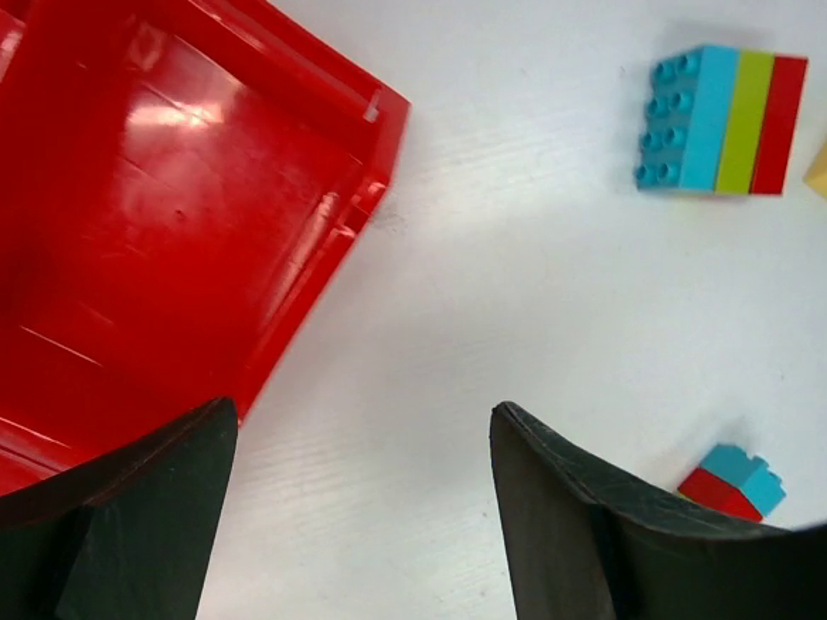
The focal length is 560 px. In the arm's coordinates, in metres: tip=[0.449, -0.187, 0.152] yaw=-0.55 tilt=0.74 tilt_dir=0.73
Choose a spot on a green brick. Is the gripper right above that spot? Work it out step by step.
Green brick: pixel (755, 64)
Spot straight below the gripper: (303, 337)
Gap right in the picture ≈ 0.203 m
Gap up in the picture ≈ 0.128 m
Picture right, in the arm's axes = (cos(yaw), sin(yaw)) = (cos(-0.55), sin(-0.55)) = (0.853, -0.523)
Picture up, in the arm's axes = (-sin(yaw), cos(yaw)) = (0.523, 0.853)
Move = gap right * picture right + gap up * picture up = 0.203 * (0.853, -0.523) + 0.128 * (0.523, 0.853) = (0.240, 0.003) m
New position = tip + move = (0.449, -0.187) + (0.240, 0.003) = (0.689, -0.184) m
Distance to move = sqrt(0.240^2 + 0.003^2) = 0.240 m
Lined up (within 0.02 m)? 0.240 >= 0.02, so no
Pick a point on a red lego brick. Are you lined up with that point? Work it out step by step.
Red lego brick: pixel (789, 71)
Spot straight below the gripper: (303, 337)
Gap right in the picture ≈ 0.222 m
Gap up in the picture ≈ 0.126 m
Picture right, in the arm's axes = (cos(yaw), sin(yaw)) = (cos(-0.55), sin(-0.55)) = (0.853, -0.523)
Picture up, in the arm's axes = (-sin(yaw), cos(yaw)) = (0.523, 0.853)
Move = gap right * picture right + gap up * picture up = 0.222 * (0.853, -0.523) + 0.126 * (0.523, 0.853) = (0.255, -0.009) m
New position = tip + move = (0.449, -0.187) + (0.255, -0.009) = (0.704, -0.196) m
Distance to move = sqrt(0.255^2 + (-0.009)^2) = 0.255 m
Lined up (within 0.02 m)? 0.255 >= 0.02, so no
